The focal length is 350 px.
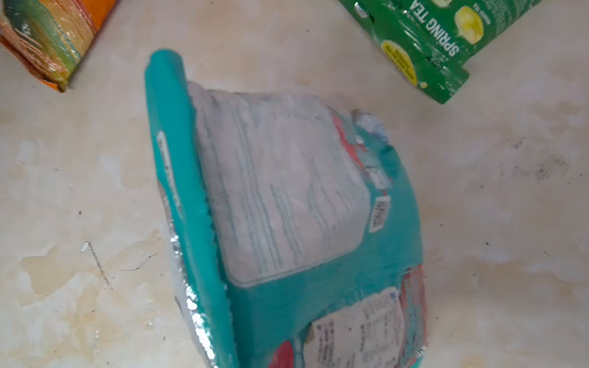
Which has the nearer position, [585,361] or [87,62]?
[585,361]

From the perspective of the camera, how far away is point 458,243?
8.00 inches

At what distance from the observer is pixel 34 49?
0.21 metres

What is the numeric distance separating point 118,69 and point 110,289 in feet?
0.45

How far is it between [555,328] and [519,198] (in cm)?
6.5

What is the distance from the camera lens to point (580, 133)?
212mm

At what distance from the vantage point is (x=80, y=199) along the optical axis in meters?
0.21

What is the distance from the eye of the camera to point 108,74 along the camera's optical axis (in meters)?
0.23

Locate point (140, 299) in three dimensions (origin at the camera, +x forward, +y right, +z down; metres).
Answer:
(0.202, -0.097, 0.068)

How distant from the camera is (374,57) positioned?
22.4 centimetres

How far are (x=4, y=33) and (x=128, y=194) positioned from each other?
0.426 ft

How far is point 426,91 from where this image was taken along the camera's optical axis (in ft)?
0.68

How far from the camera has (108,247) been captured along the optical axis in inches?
8.22

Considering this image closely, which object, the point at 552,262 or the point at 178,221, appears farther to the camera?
the point at 552,262

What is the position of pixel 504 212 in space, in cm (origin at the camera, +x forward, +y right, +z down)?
(20.6, 11.1, 1.5)

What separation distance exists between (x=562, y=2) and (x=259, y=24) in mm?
170

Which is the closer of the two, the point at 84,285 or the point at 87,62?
the point at 84,285

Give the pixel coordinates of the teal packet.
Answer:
(302, 223)
